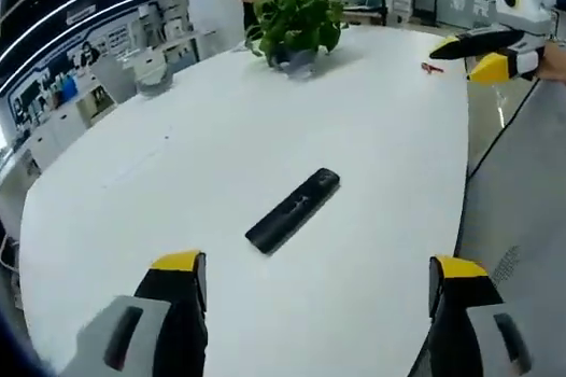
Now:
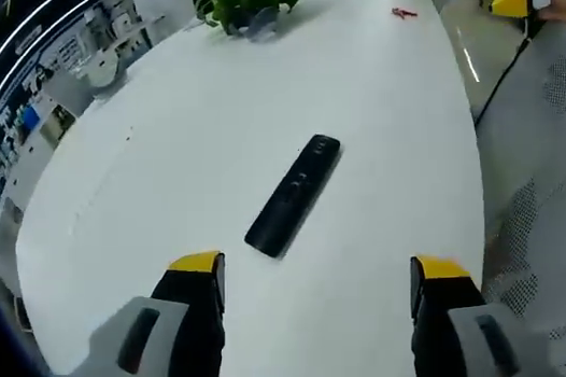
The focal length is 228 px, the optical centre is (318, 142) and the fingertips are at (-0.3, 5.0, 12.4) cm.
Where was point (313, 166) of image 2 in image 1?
[314, 191]
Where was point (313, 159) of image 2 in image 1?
[315, 187]
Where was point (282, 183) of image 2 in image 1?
[285, 201]
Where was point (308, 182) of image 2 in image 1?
[306, 203]
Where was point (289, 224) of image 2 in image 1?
[284, 231]
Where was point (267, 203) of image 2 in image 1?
[269, 213]
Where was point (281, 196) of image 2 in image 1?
[281, 210]
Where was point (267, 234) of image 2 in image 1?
[263, 236]
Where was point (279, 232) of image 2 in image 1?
[273, 235]
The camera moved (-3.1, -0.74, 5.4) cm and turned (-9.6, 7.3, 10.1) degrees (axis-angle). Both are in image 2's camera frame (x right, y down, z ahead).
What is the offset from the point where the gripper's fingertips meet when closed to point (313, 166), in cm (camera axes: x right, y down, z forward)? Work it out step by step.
Match in image 1: (314, 191)
Lens distortion: small
Without the rotation = (314, 191) rotated by (9.6, -7.3, -10.1) degrees = (290, 155)
Disparity in x = 290 - 313 = -23 px
Pixels from centre = 290 - 318 = -28 px
Depth = (focal length * move right - pixels from centre * move ahead) / disparity = (228 * (-3.1) - (-28) * 5.4) / (-23) = (-706.8 - (-151.2)) / (-23) = -555.6 / (-23) = 24.2 cm
Right of the camera = (x - centre x) * depth / focal length = (313 - 318) * 24.2 / 228 = -0.5 cm
Down from the camera = (y - centre y) * depth / focal length = (166 - 142) * 24.2 / 228 = 2.5 cm
Offset = (right, down, depth) - fingertips = (-0.5, 2.5, 24.2) - (-0.3, 5.0, 12.4) = (-0.2, -2.5, 11.8) cm
Between the fingers? no
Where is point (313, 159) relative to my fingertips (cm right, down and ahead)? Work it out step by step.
Match in image 1: (315, 187)
Lens distortion: small
Without the rotation = (315, 187) rotated by (9.6, -7.3, -10.1) degrees = (291, 151)
Disparity in x = 291 - 313 = -22 px
Pixels from centre = 291 - 318 = -27 px
Depth = (focal length * move right - pixels from centre * move ahead) / disparity = (228 * (-3.1) - (-27) * 5.4) / (-22) = (-706.8 - (-145.8)) / (-22) = -561 / (-22) = 25.5 cm
Right of the camera = (x - centre x) * depth / focal length = (313 - 318) * 25.5 / 228 = -0.6 cm
Down from the camera = (y - centre y) * depth / focal length = (159 - 142) * 25.5 / 228 = 1.9 cm
Offset = (right, down, depth) - fingertips = (-0.6, 1.9, 25.5) - (-0.3, 5.0, 12.4) = (-0.3, -3.1, 13.1) cm
Between the fingers? no
